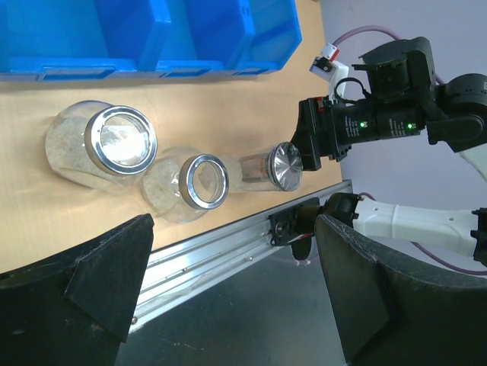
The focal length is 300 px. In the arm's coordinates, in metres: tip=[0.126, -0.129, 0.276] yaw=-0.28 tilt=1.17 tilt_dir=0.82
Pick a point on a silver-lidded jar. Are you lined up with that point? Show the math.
Silver-lidded jar: pixel (100, 142)
Where the gripper would land, going straight down: (63, 214)
Offset right in the picture ≈ 0.001 m
Offset up in the picture ≈ 0.067 m
Picture right, in the arm's axes = (cos(yaw), sin(yaw)) = (cos(-0.28), sin(-0.28)) = (0.961, -0.276)
Picture up, in the arm's axes = (-sin(yaw), cos(yaw)) = (0.276, 0.961)
Move = offset right × picture right + offset up × picture up = 0.001 × (0.961, -0.276) + 0.067 × (0.276, 0.961) = (0.019, 0.064) m
Goal = tip + move = (0.126, -0.129) + (0.019, 0.064) = (0.145, -0.065) m
Distance to move = √(0.019² + 0.064²) = 0.067 m
Lined up (within 0.02 m)? 0.067 ≥ 0.02, so no
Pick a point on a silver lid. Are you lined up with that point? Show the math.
Silver lid: pixel (112, 167)
Where the gripper would land, going straight down: (63, 214)
Offset right in the picture ≈ 0.011 m
Offset up in the picture ≈ 0.045 m
Picture right, in the arm's axes = (cos(yaw), sin(yaw)) = (cos(-0.28), sin(-0.28)) = (0.961, -0.276)
Picture up, in the arm's axes = (-sin(yaw), cos(yaw)) = (0.276, 0.961)
Move = offset right × picture right + offset up × picture up = 0.011 × (0.961, -0.276) + 0.045 × (0.276, 0.961) = (0.023, 0.040) m
Goal = tip + move = (0.126, -0.129) + (0.023, 0.040) = (0.149, -0.089) m
Distance to move = √(0.023² + 0.040²) = 0.046 m
Lined up (within 0.02 m)? 0.046 ≥ 0.02, so no
